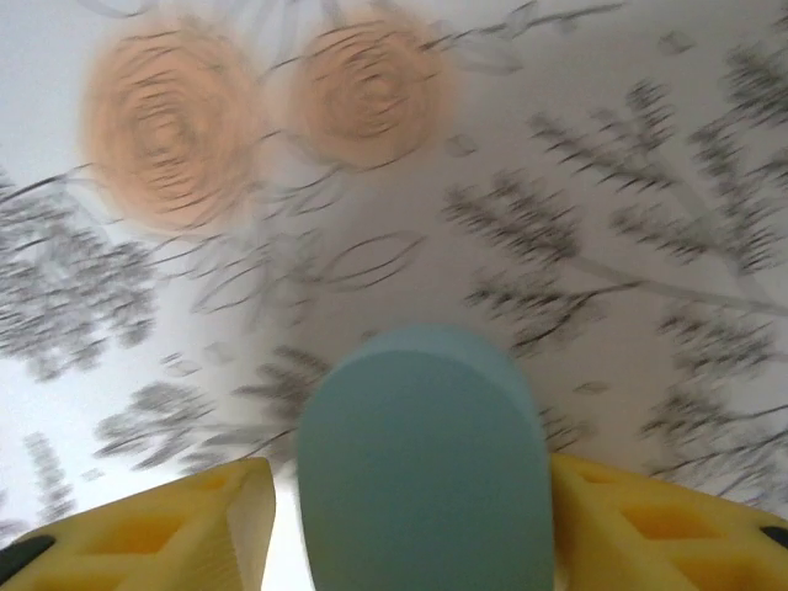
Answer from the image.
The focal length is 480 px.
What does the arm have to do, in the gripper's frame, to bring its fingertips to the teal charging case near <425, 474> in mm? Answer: 3 mm right; 16 mm up; 15 mm back
